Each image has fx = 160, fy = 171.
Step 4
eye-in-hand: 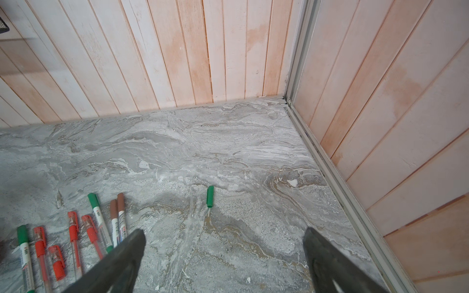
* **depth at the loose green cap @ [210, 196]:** 336 mm
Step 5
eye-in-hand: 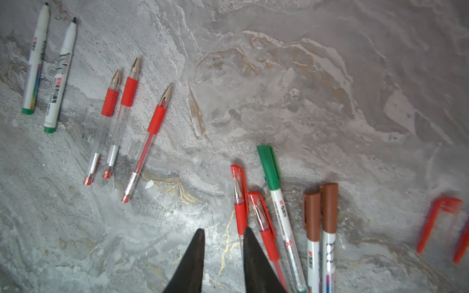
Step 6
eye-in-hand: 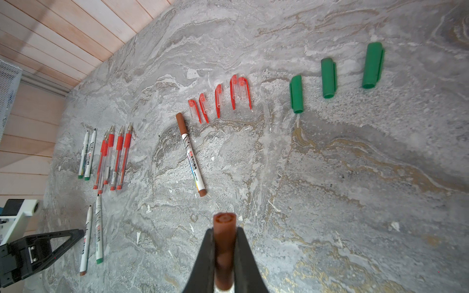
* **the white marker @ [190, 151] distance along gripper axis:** 163 mm
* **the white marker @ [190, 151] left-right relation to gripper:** left
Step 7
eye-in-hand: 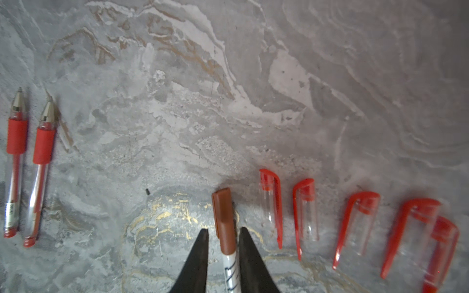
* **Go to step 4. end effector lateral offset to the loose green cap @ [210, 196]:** 23 mm left
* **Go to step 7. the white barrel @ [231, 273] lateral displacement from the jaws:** 7 mm right
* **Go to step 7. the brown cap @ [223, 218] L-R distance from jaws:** 1 mm right
